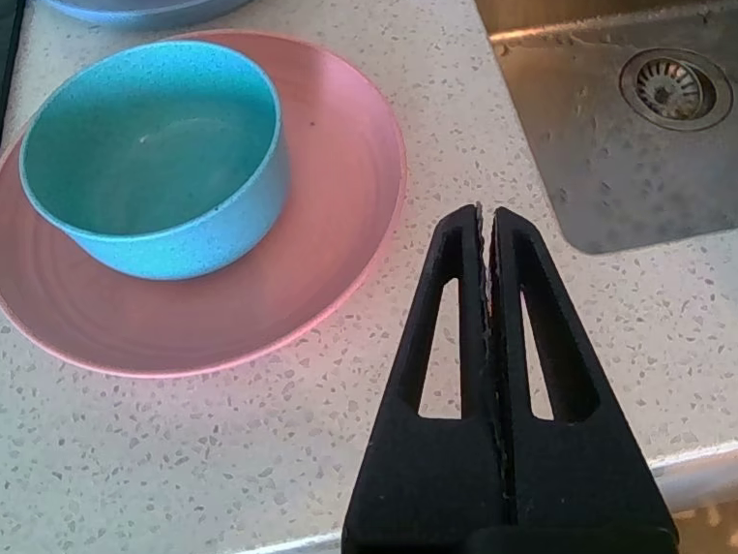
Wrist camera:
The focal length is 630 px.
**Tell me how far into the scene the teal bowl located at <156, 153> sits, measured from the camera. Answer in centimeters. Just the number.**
33.7

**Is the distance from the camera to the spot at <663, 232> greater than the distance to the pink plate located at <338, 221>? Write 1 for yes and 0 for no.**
1

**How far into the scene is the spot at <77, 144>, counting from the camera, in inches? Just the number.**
12.4

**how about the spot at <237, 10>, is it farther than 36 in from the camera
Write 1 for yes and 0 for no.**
0

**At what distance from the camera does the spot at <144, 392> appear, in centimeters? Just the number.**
29.0

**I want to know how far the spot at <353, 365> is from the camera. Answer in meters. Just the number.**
0.287

